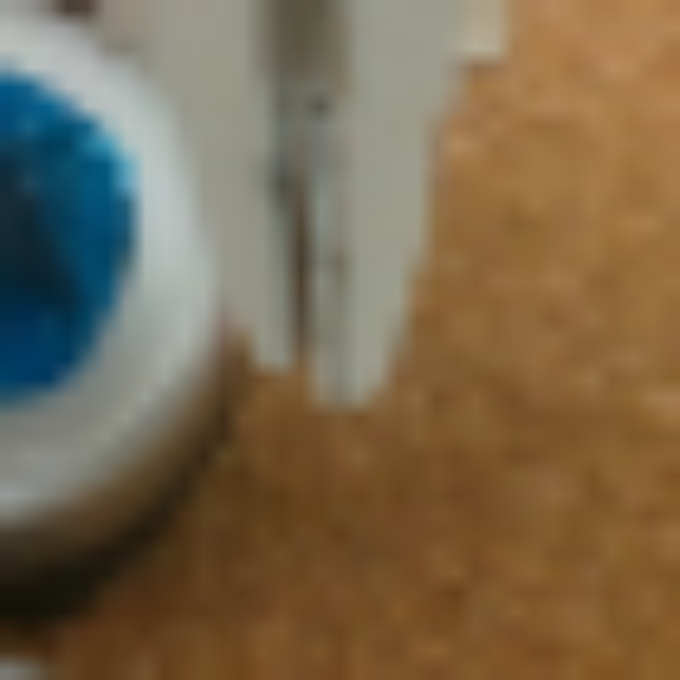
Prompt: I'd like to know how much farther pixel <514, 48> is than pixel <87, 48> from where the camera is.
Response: 5.3 cm

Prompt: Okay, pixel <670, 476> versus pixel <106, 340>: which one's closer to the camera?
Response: pixel <106, 340>

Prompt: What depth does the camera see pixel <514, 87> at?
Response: 28.8 cm

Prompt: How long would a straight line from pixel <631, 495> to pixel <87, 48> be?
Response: 9.1 cm

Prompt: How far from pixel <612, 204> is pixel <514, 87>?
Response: 2.2 cm

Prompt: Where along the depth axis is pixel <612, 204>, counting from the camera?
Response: 28.2 cm

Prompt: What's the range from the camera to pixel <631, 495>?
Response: 26.6 cm

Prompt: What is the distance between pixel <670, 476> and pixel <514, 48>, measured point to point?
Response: 6.7 cm

